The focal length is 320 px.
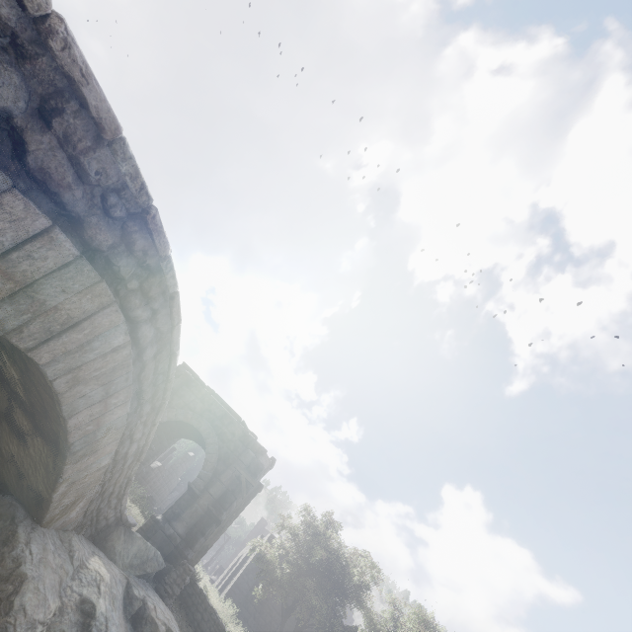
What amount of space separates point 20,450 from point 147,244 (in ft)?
15.6

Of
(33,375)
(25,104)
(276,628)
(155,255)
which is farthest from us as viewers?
(276,628)

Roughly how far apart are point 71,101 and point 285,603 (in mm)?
25026

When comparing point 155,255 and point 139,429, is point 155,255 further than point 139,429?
No

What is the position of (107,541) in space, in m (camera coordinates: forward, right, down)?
(8.27, -5.47, 5.91)

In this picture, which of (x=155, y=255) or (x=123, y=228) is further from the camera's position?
(x=155, y=255)

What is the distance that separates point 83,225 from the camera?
2.67 meters

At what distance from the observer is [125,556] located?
8.66m

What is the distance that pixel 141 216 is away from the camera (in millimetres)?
3031

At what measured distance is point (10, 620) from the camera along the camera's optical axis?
14.1ft

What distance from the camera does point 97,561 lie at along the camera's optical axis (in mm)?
6867

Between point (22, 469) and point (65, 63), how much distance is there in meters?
6.36

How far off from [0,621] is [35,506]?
1511mm

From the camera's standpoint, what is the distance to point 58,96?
79.0 inches

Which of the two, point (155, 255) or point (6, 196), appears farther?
point (155, 255)

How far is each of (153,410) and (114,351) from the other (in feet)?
8.32

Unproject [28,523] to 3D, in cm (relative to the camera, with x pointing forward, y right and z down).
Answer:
(523, -476, 344)

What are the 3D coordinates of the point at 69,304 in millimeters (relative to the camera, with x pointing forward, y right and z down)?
(2998, -2338, -108)

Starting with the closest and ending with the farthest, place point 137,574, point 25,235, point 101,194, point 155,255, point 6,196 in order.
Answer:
point 6,196, point 25,235, point 101,194, point 155,255, point 137,574

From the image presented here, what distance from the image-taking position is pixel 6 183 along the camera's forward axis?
2.05 meters

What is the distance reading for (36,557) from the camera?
498cm

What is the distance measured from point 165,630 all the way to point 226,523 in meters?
4.28

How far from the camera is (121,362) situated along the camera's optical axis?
4238mm
